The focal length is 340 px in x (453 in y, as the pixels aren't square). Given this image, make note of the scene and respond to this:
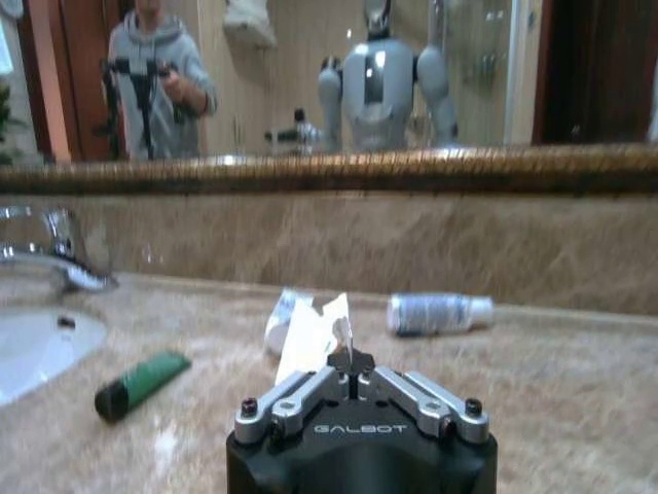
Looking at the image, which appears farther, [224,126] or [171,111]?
[224,126]

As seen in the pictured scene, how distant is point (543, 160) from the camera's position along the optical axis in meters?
0.438

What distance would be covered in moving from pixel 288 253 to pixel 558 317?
0.422 meters

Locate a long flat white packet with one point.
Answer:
(307,331)

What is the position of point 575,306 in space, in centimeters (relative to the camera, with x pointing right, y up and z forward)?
(35.2, -5.7, 47.8)

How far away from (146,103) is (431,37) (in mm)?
1437

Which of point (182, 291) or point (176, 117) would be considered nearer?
point (182, 291)

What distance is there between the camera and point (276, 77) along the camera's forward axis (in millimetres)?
2254

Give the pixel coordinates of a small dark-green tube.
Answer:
(141, 384)

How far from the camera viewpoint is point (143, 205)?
0.677 m

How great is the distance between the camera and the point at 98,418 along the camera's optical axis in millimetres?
334

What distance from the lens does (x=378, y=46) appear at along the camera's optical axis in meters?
1.135

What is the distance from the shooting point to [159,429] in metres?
0.317

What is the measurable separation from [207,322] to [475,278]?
0.411m

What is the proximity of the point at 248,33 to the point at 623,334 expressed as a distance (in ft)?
6.552

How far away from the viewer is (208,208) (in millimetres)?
627

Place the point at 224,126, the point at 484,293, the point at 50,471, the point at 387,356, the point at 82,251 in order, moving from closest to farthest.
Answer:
the point at 50,471, the point at 387,356, the point at 484,293, the point at 82,251, the point at 224,126

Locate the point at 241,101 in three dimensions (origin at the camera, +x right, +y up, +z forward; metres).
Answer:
(-0.534, 0.675, 1.987)

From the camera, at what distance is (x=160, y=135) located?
1.303 meters
